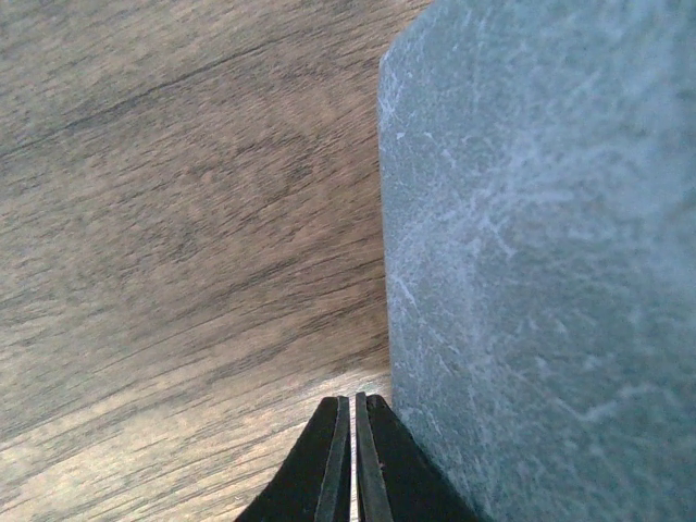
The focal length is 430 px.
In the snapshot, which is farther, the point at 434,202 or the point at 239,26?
the point at 239,26

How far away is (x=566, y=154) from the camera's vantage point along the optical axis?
1.84 inches

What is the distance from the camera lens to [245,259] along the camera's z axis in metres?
0.10

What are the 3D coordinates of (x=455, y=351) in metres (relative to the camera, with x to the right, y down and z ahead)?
(0.016, 0.014, 0.066)

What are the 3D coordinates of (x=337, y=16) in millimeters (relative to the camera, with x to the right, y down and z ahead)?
(-3, -54, 92)

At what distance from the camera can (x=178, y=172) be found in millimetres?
100

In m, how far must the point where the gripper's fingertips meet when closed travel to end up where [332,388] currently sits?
0.02

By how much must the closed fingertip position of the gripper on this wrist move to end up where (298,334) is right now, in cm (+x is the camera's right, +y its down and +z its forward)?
(-1.4, -1.7, 1.2)

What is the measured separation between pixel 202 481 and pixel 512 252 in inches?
4.22

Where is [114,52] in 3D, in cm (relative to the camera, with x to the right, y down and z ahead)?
(-5.3, -4.8, 9.4)

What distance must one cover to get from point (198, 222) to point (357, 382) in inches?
2.20

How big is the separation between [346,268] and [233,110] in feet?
0.15

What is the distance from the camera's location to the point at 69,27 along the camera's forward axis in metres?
0.09

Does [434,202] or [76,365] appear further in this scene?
[76,365]

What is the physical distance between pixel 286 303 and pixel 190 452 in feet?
0.17

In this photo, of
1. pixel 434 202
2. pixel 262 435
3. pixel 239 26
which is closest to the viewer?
pixel 434 202

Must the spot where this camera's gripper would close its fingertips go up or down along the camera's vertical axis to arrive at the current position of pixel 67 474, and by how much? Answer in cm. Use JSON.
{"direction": "down", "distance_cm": 2.4}

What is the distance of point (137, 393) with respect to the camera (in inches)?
4.39

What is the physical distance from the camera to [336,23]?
9.2 cm

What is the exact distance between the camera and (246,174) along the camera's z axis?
99 millimetres

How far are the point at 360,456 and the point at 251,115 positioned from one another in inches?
2.94

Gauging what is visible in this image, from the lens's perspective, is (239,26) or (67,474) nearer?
(239,26)

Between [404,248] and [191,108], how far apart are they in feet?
0.19

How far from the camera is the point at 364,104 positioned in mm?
95

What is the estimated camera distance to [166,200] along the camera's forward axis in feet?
0.33

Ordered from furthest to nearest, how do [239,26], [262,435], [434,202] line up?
[262,435] → [239,26] → [434,202]

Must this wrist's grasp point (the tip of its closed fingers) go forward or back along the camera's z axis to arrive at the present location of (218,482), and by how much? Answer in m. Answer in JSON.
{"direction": "forward", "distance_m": 0.021}
